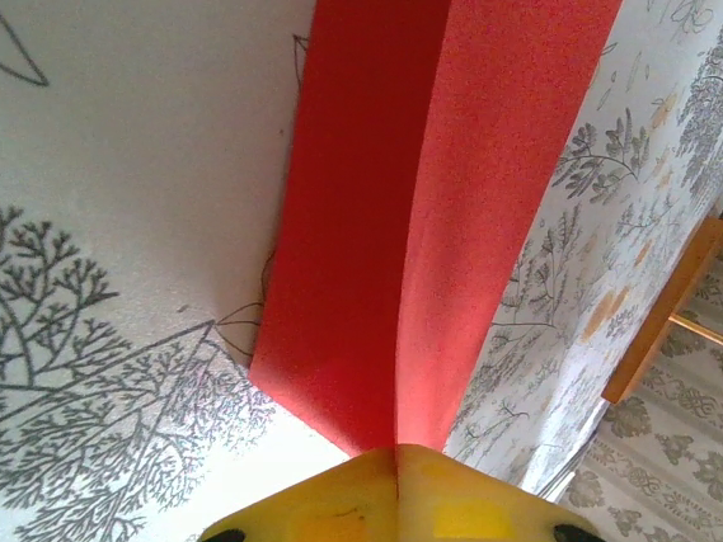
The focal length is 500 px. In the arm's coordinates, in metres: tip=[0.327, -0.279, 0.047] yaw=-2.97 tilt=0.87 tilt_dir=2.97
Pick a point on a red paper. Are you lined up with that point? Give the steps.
Red paper: at (442, 93)
Going straight down, the gripper lands at: (357, 438)
Error right in the picture ≈ 0.034 m
Error up in the picture ≈ 0.057 m
Picture right, in the arm's axes = (cos(yaw), sin(yaw)) = (cos(-2.97), sin(-2.97)) = (-0.985, -0.171)
Picture up, in the arm's axes = (-sin(yaw), cos(yaw)) = (0.171, -0.985)
Move = error right · picture right + error up · picture up = 0.034 · (-0.985, -0.171) + 0.057 · (0.171, -0.985) = (-0.024, -0.062) m
Target = tip + move = (0.327, -0.279) + (-0.024, -0.062) = (0.303, -0.341) m
Length of the move = √((-0.024)² + (-0.062)²) = 0.066 m
Lined up (within 0.02 m)? 0.066 ≥ 0.02, so no
